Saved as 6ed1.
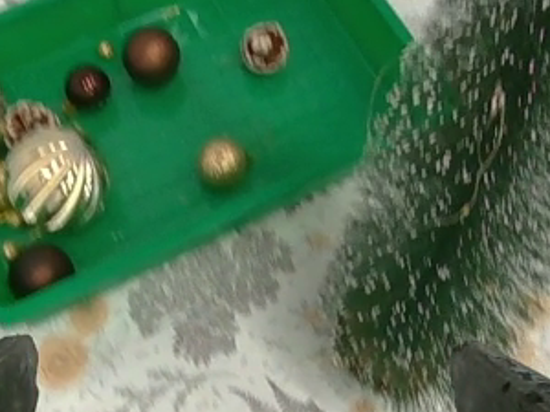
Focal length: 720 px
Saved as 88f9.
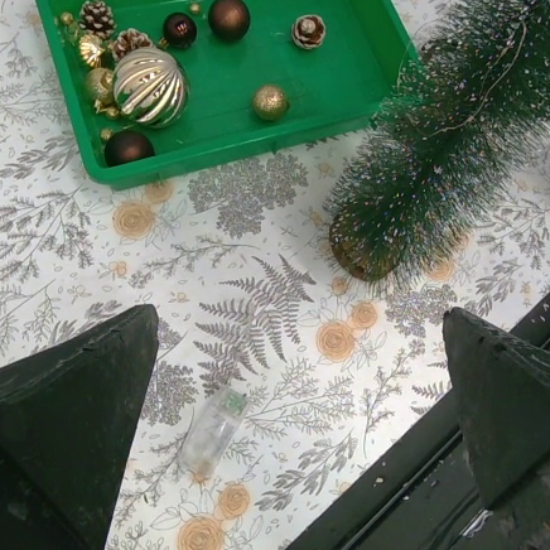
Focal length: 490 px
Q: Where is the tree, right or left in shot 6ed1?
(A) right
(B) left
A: A
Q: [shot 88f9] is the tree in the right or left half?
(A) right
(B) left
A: A
